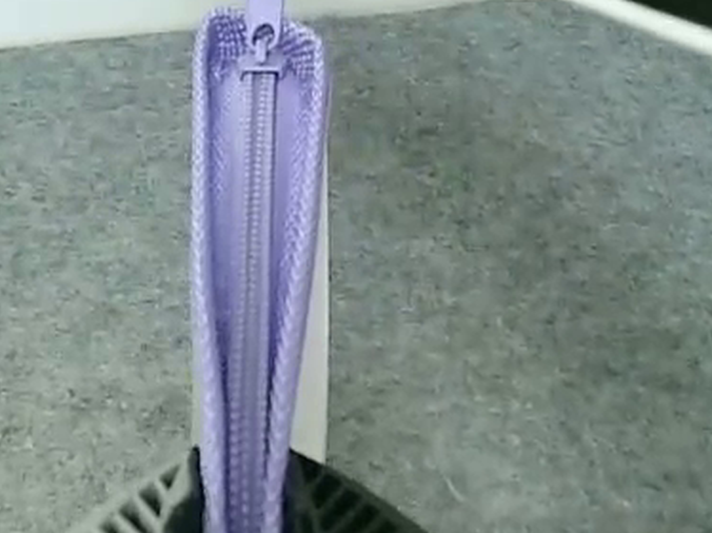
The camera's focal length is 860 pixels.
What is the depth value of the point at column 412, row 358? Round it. 38 cm
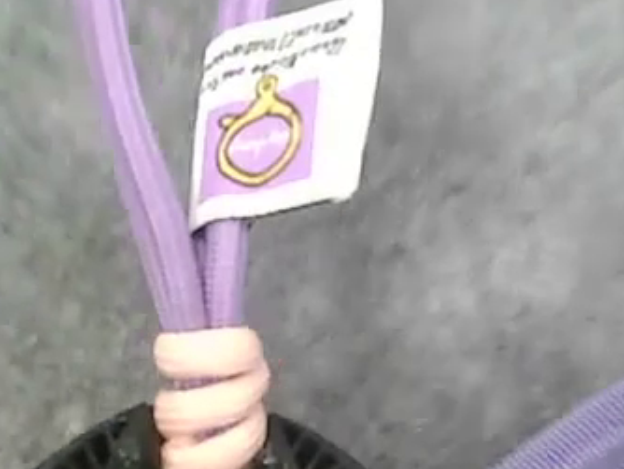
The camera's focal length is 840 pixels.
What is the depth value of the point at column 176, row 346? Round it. 12 cm
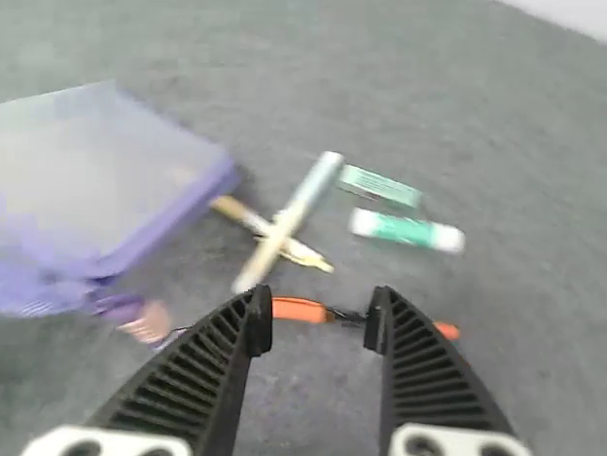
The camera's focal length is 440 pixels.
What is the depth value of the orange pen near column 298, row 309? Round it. 31 cm
